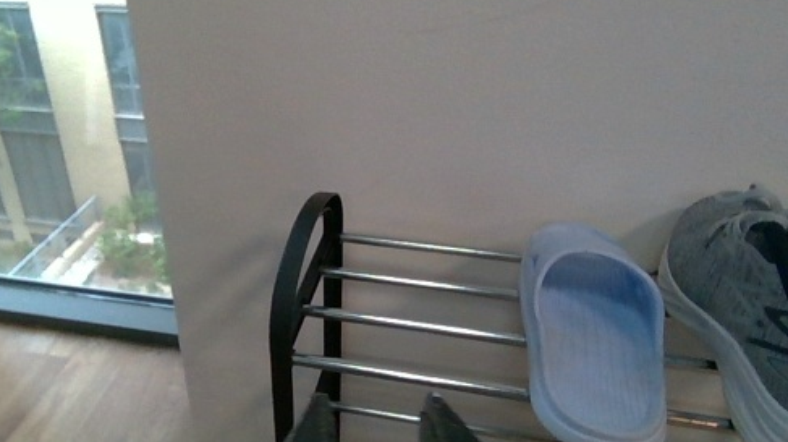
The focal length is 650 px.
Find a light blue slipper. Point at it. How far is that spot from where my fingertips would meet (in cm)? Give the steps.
Where the fingertips would meet: at (374, 413), depth ~ 10.0 cm
Light blue slipper: at (591, 305), depth ~ 47.1 cm
Forward = object depth - fingertip depth = 47.1 - 10.0 = 37.1 cm
Right of the fingertips ~ 18.8 cm
Down from the fingertips ~ 0.5 cm
Distance = sqrt(forward**2 + right**2 + down**2) = sqrt(37.1**2 + 18.8**2 + 0.5**2) = 41.6 cm
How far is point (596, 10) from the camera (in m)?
0.462
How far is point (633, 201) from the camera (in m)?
0.532
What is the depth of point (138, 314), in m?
1.277
